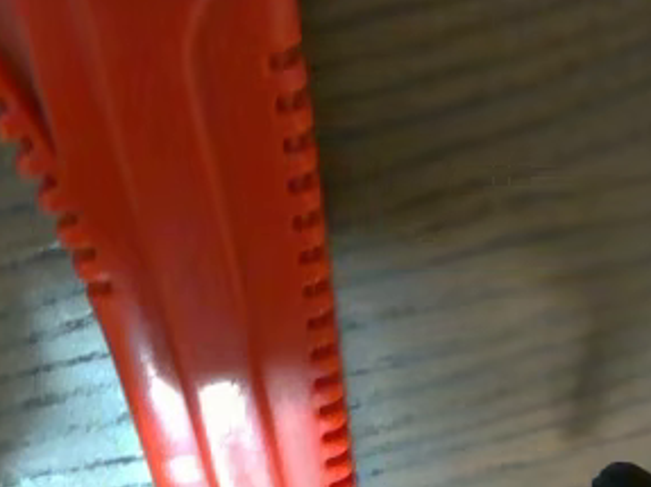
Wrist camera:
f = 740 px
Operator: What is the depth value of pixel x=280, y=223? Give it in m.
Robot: About 0.076 m.
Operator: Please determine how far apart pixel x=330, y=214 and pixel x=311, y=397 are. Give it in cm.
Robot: About 2.2 cm.
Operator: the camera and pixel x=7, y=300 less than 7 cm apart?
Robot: Nope.
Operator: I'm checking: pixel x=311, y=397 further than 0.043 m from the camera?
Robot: Yep.
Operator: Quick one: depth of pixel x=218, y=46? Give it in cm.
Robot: About 6.8 cm.
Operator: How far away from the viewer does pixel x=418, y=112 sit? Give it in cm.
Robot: About 8.5 cm.
